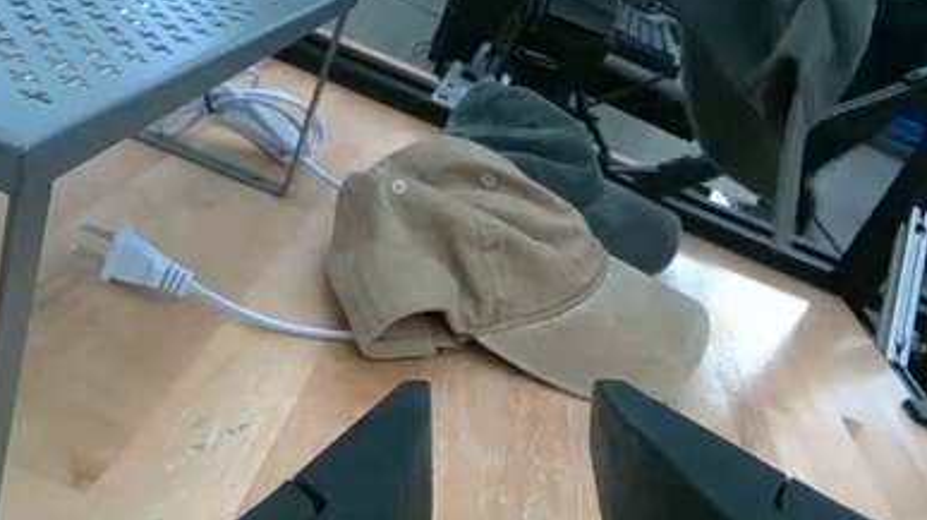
Input: Report the distance the tan hat located at column 465, row 260 lies ahead of the fingertips along the gripper's heading.
Output: 26.3 cm.
